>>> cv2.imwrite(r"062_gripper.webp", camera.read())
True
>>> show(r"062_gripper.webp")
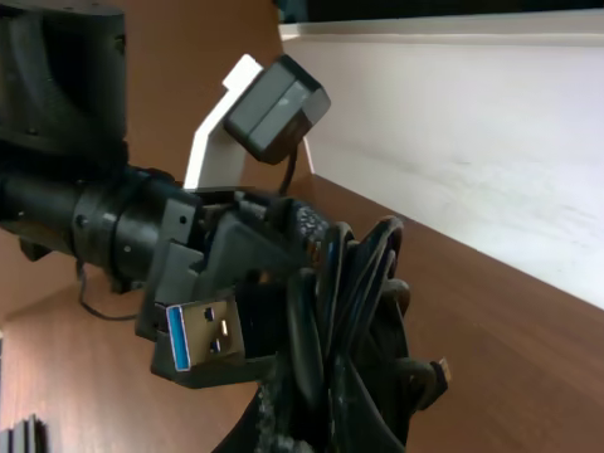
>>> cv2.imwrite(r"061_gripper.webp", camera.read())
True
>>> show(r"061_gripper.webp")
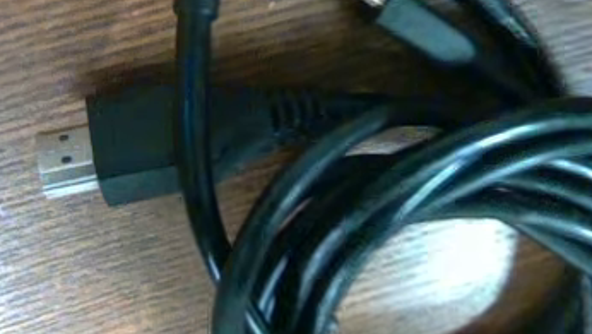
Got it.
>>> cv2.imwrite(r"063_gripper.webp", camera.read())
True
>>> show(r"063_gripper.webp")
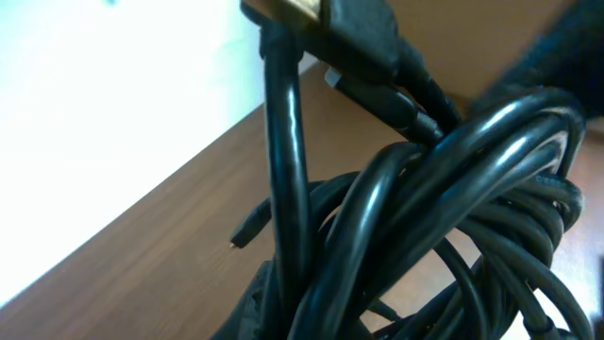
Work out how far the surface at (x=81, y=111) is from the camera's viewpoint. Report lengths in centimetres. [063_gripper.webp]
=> 46.0 centimeters
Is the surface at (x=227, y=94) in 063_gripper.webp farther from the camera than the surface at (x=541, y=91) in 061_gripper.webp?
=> yes
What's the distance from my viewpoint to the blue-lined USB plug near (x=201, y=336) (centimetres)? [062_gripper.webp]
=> 14.3 centimeters
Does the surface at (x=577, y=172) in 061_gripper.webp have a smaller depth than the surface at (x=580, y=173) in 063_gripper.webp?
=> yes
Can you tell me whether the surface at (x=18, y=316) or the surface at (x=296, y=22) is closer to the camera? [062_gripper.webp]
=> the surface at (x=18, y=316)
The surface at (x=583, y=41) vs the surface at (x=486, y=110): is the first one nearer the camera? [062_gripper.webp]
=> yes
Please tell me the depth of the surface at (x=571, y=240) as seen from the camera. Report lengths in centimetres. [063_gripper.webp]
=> 50.3 centimeters
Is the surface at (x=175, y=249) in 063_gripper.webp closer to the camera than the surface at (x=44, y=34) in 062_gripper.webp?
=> no
